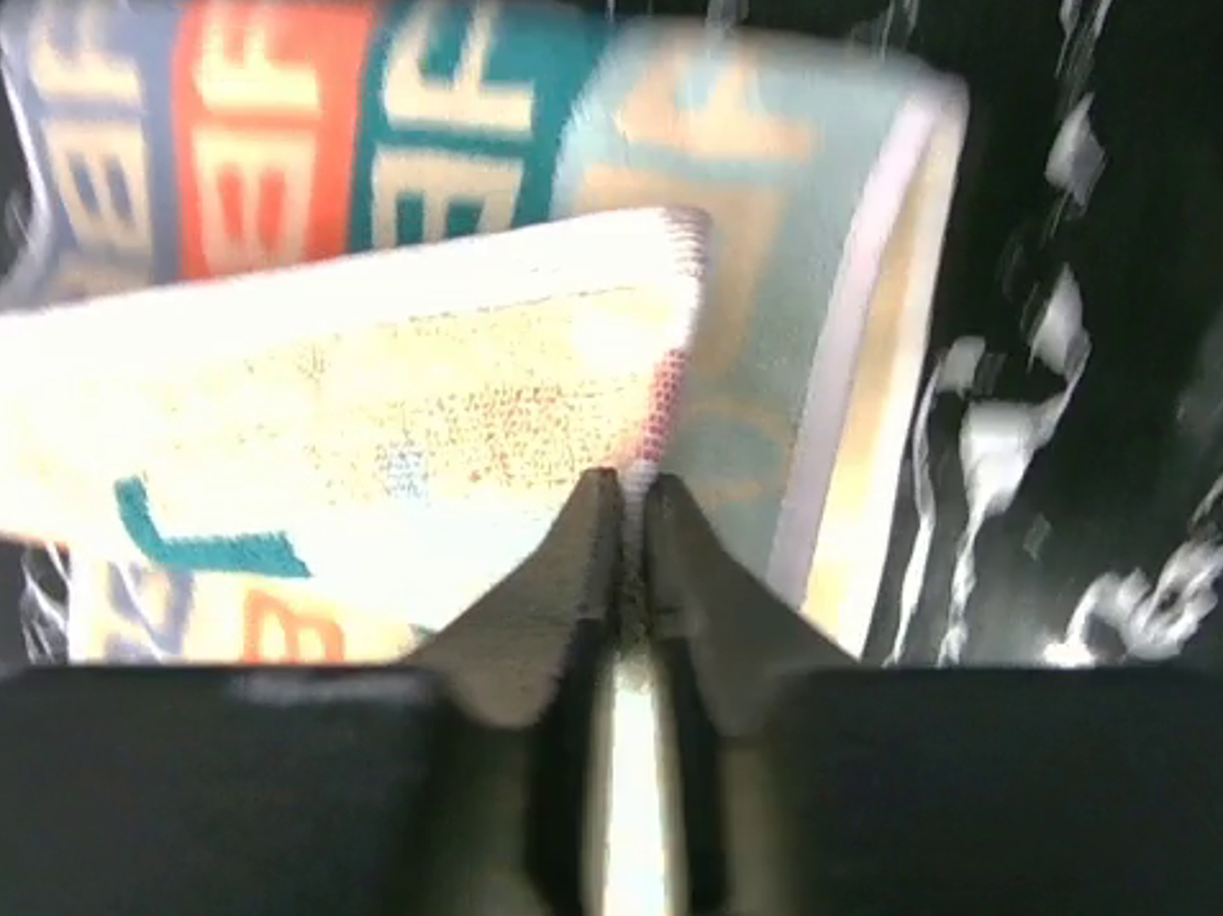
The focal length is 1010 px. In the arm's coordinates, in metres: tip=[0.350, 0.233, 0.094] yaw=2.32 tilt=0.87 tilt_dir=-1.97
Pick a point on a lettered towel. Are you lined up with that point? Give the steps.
Lettered towel: at (455, 114)
Where the gripper would land if lowered straight down: (750, 442)
Error right in the image ≈ -0.075 m
Error up in the image ≈ 0.069 m
Image right, in the arm's axes = (cos(yaw), sin(yaw)) = (cos(2.32), sin(2.32)) = (-0.681, 0.732)
Image up, in the arm's axes = (-sin(yaw), cos(yaw)) = (-0.732, -0.681)
Move = error right × image right + error up × image up = -0.075 × (-0.681, 0.732) + 0.069 × (-0.732, -0.681) = (0.001, -0.102) m
New position = tip + move = (0.350, 0.233) + (0.001, -0.102) = (0.351, 0.131) m
Distance to move = √(0.001² + (-0.102)²) = 0.102 m
Lined up (within 0.02 m)? 0.102 ≥ 0.02, so no
